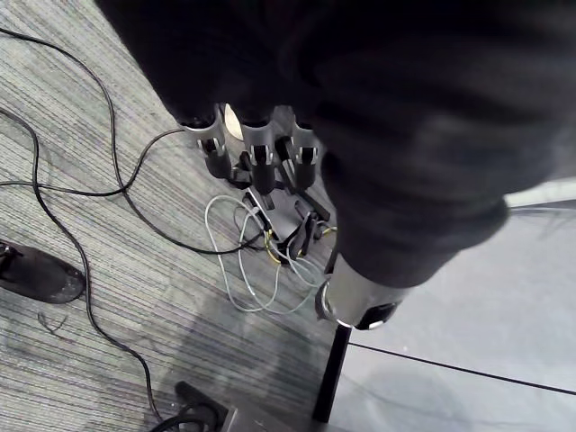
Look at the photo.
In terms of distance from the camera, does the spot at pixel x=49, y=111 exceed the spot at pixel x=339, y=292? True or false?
True

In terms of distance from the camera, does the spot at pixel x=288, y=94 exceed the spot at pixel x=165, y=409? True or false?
False

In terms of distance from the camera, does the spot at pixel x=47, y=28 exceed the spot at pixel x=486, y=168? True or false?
True

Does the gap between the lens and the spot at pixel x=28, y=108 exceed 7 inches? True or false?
True

